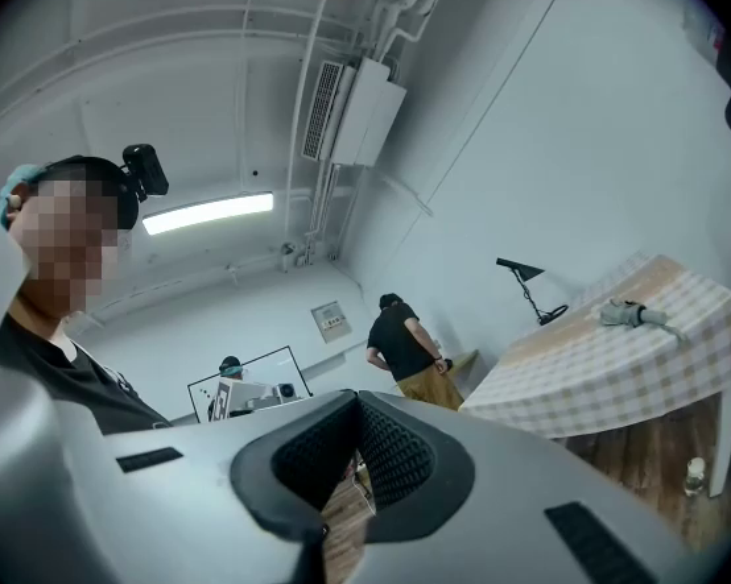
Question: Distance of the surface at (519, 253) relative to the surface at (335, 313)? A rough figure will do.
Answer: 245 cm

Question: I need to know: is the surface at (341, 177) nearer the camera than the surface at (525, 321) is? Return a boolean.
Answer: false

Question: How far from the surface at (525, 321) is the surface at (276, 371)? A rough figure will do.
Answer: 238 cm

Question: Compute the norm of the vector from the surface at (341, 177) to the surface at (397, 269). A rough figure will do.
Answer: 143 cm

Question: Estimate the camera's range to the surface at (389, 388). A rough figure will do.
Answer: 277 cm

